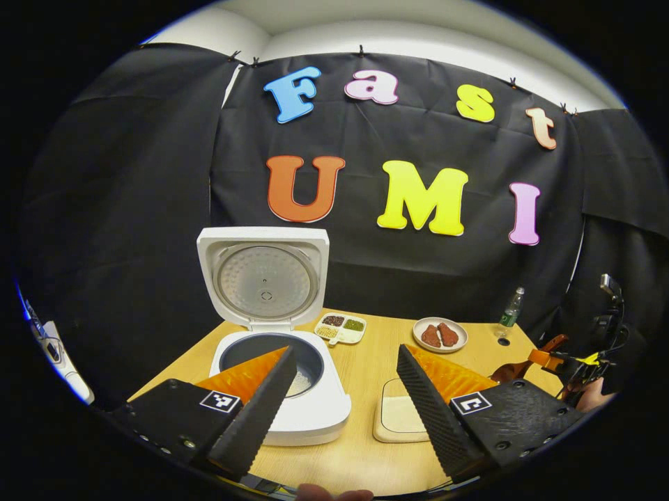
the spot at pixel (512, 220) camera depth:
656 mm
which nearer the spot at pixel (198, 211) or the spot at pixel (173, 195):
the spot at pixel (173, 195)
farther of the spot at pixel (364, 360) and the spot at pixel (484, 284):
the spot at pixel (484, 284)
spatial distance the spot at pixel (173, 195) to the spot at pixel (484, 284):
1290 mm
